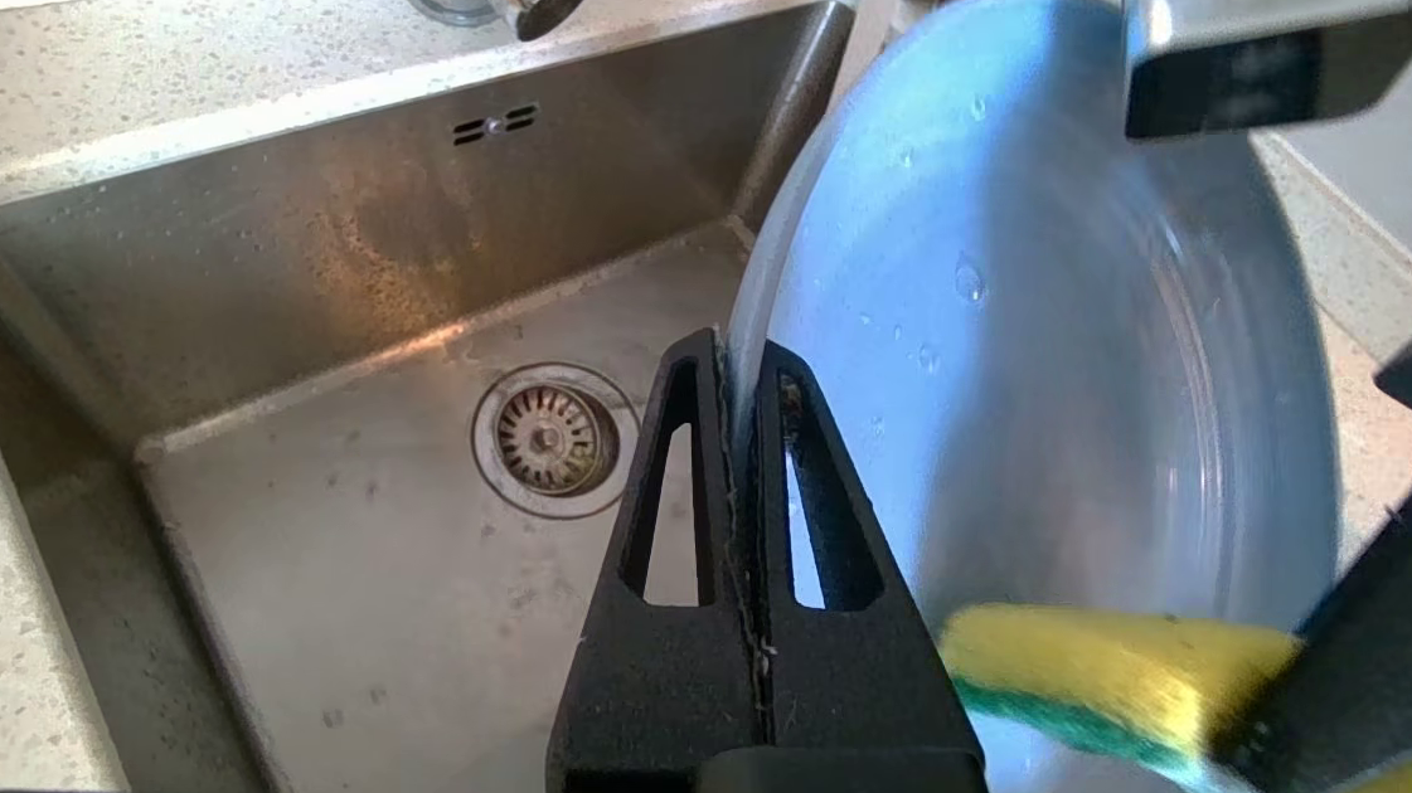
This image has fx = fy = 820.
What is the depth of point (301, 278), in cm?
42.0
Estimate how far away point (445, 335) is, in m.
0.546
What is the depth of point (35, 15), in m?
0.315
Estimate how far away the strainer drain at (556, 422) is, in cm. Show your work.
Physical size ≈ 10.7 cm
Edge pixels: (532, 512), (572, 365)
Apparent size = √((572 - 532)² + (512 - 365)²) = 152 px
Depth = focal length × physical size / apparent size = 820 × 10.7 / 152 = 57.7 cm
